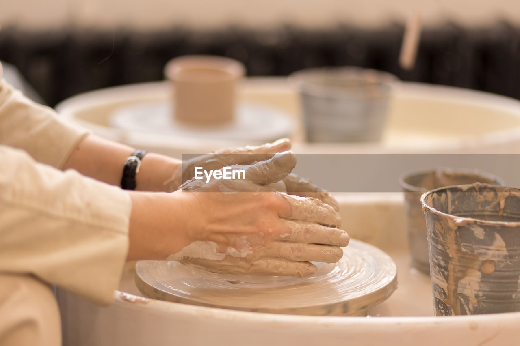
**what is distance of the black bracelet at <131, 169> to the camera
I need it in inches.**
About 42.2 in.

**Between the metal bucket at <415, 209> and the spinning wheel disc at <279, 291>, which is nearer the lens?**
That's the spinning wheel disc.

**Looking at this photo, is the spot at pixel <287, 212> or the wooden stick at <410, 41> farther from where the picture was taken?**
The farther one is the wooden stick at <410, 41>.

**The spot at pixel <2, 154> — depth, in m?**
It's 0.813 m away.

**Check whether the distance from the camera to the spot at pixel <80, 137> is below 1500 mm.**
yes

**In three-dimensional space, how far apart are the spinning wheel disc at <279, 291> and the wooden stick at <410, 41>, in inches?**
~26.2 in

